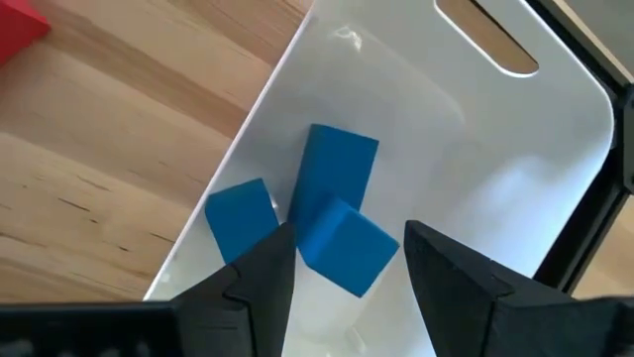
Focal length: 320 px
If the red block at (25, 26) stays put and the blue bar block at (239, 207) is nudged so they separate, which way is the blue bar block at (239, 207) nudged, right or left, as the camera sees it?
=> Right.
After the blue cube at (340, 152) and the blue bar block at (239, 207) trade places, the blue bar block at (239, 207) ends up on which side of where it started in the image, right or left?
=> Right.
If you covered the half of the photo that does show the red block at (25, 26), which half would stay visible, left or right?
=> Right.
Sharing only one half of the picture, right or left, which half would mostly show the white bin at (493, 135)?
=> Right.
